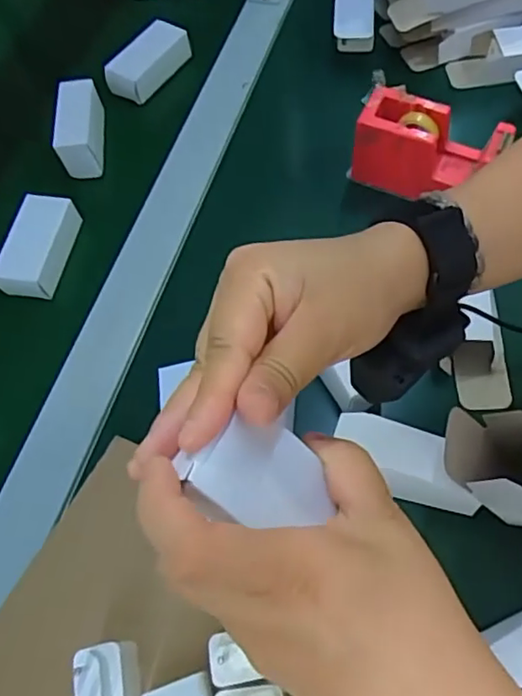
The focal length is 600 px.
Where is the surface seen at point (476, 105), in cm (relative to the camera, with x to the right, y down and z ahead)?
(22.8, -25.7, 60.4)

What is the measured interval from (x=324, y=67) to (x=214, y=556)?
0.78 meters

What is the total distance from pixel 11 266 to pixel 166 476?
0.39 meters

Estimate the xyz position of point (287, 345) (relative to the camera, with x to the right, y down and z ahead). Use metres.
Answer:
(0.010, -0.001, 0.223)

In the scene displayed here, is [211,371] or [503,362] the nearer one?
[211,371]

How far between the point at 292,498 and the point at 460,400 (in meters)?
0.28

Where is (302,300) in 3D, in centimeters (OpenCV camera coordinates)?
(1.6, -1.8, 22.3)

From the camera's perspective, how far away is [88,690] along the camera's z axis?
347mm

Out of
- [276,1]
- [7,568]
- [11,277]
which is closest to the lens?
[11,277]

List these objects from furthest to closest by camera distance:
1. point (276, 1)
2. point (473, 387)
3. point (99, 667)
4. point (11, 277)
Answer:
1. point (276, 1)
2. point (11, 277)
3. point (473, 387)
4. point (99, 667)

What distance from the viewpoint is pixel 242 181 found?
711mm

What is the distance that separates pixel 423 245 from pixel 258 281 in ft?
0.26

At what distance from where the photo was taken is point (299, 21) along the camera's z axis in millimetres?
761

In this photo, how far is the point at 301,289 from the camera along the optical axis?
0.733 feet

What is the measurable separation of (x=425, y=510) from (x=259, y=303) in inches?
11.06

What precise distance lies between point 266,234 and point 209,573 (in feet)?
1.97

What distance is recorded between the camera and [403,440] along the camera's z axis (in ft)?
1.36

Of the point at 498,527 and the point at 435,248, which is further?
the point at 498,527

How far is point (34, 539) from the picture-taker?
59.3cm

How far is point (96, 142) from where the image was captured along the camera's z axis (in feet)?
1.90

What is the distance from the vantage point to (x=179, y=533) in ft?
0.61

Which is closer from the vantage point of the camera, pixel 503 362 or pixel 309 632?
pixel 309 632

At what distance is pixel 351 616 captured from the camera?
0.635ft
